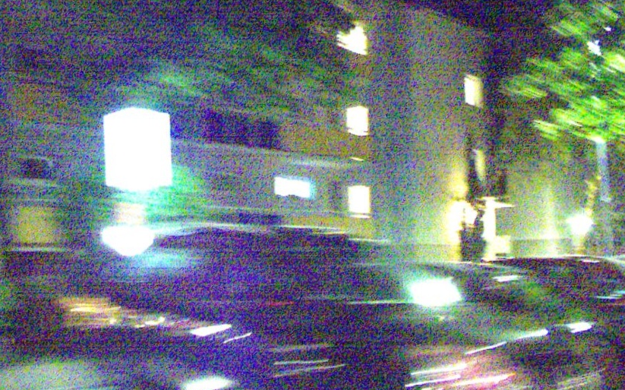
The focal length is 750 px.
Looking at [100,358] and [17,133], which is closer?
[100,358]

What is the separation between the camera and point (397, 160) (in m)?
27.3

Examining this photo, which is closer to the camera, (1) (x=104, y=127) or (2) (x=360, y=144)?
(1) (x=104, y=127)

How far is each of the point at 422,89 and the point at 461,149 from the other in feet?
10.2

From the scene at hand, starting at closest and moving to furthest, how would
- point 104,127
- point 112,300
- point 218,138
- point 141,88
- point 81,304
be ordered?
point 112,300 < point 81,304 < point 141,88 < point 104,127 < point 218,138

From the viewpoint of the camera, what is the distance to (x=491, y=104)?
3119 cm

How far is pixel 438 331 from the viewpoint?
411 cm

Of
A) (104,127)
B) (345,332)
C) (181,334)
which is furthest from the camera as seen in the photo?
(104,127)

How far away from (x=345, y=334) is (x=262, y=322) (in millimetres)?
645

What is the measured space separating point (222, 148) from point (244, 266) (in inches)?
631

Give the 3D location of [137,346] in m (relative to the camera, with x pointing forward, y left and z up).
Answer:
(5.72, 1.36, -1.14)

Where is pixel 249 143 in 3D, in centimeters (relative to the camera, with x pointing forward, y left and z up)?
(2208, 187, 143)

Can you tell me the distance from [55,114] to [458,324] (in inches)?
475

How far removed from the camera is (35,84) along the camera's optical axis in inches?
658

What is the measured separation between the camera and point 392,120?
2748 centimetres

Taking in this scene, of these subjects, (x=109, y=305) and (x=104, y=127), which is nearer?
(x=109, y=305)

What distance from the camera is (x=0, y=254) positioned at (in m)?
14.7

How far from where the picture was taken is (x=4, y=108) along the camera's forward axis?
15754 millimetres

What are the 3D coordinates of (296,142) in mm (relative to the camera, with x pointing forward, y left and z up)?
(23907, 539, 1571)

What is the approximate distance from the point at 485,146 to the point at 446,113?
302cm

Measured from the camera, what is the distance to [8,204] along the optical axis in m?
15.6

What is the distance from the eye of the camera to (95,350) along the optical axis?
20.4 ft

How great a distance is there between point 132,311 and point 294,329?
1.76 meters
